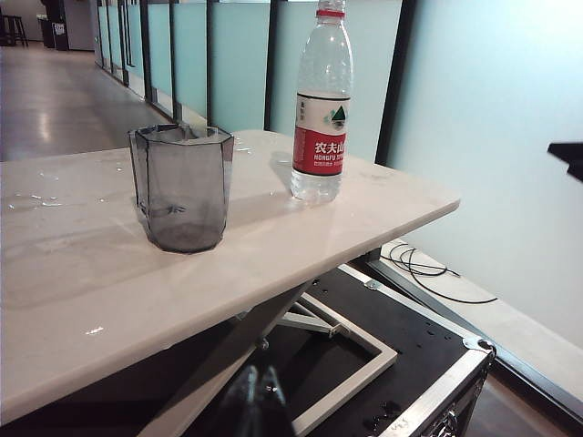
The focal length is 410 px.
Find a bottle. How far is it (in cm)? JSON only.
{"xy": [324, 77], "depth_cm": 45.8}
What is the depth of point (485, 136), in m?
1.331
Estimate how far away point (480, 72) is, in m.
1.298
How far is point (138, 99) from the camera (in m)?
5.178
